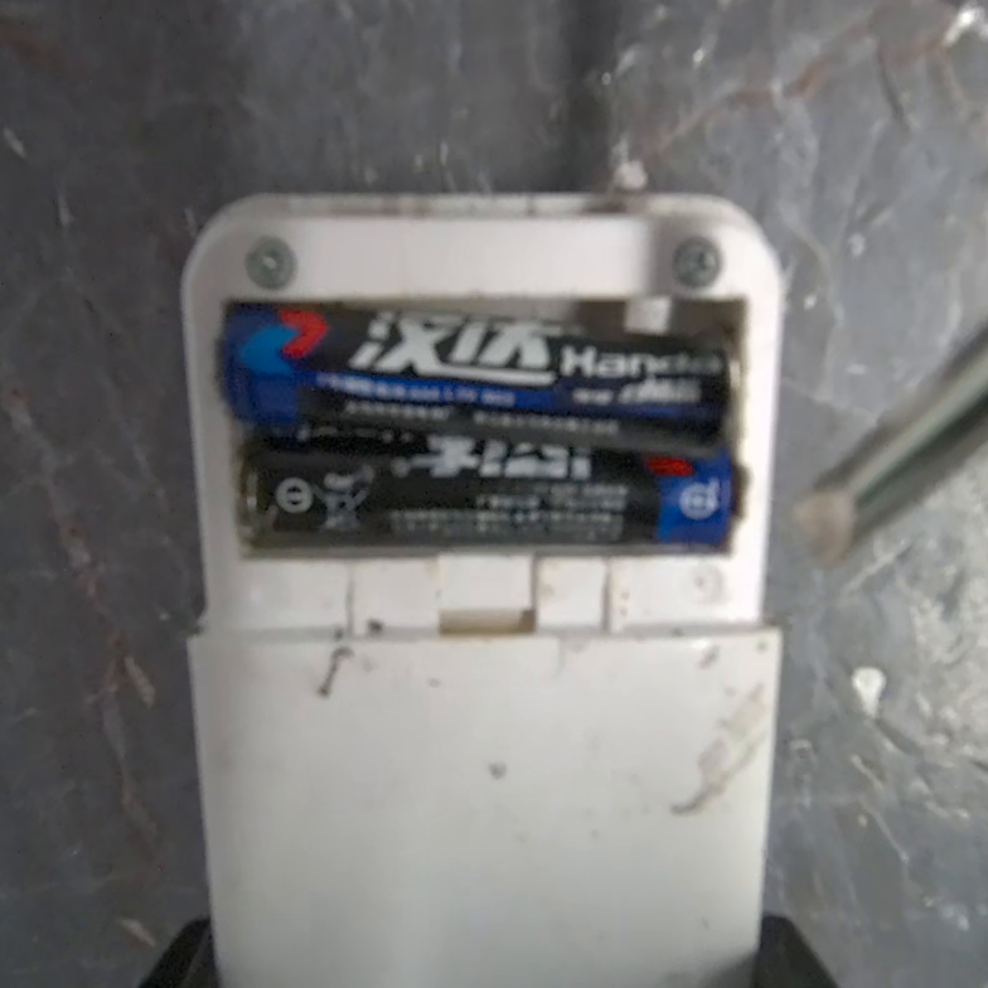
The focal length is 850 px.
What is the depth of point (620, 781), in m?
0.078
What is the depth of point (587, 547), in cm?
7.5
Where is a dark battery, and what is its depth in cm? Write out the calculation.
Location: (314, 363)
Edge pixels: (222, 361), (731, 392)
Size in pixels = √((731 − 222)² + (392 − 361)²) = 510 px
Real size ≈ 4.4 cm
Depth = focal length × real size ÷ size in pixels = 850 × 4.4 ÷ 510 = 7.3 cm
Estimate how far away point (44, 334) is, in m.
0.095
